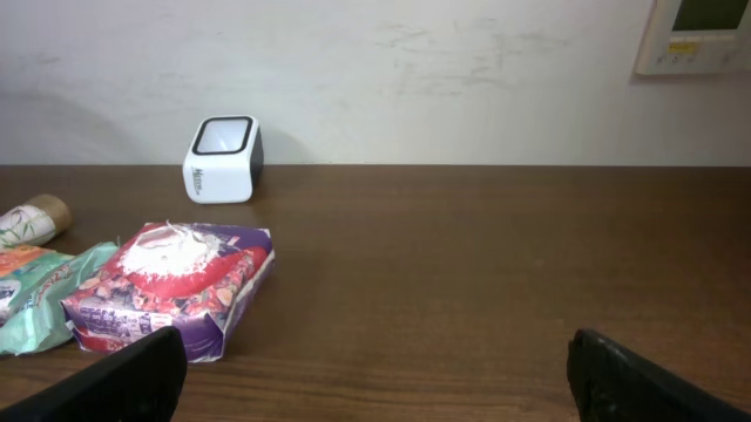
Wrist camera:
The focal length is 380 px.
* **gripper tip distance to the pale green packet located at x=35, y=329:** 31.9 centimeters
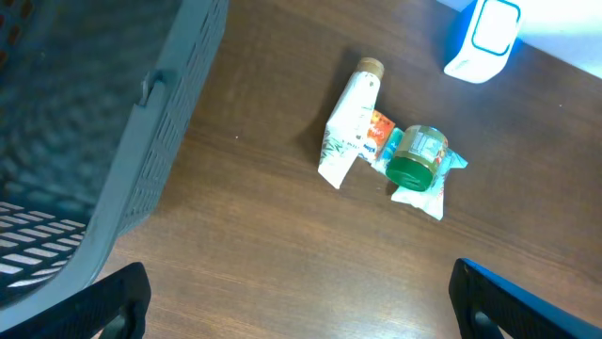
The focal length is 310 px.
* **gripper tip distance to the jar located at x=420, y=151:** 38.4 centimeters
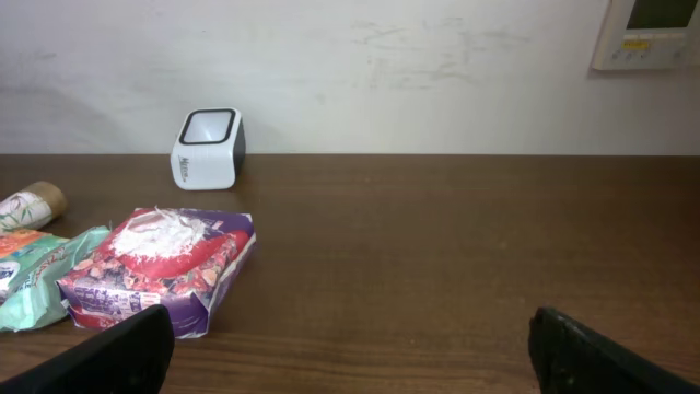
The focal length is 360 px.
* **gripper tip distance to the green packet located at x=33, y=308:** 31.5 centimeters
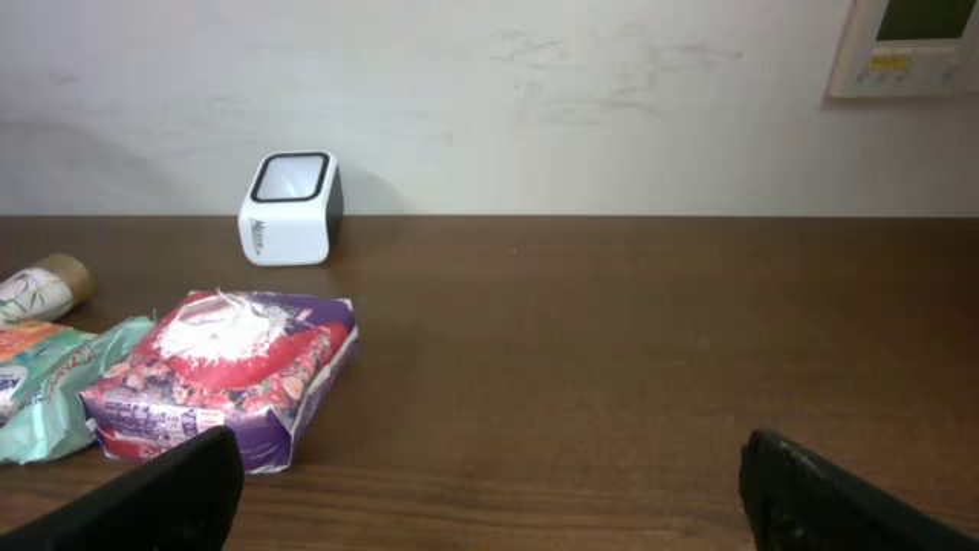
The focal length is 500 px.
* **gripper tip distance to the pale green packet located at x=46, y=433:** 32.0 centimeters
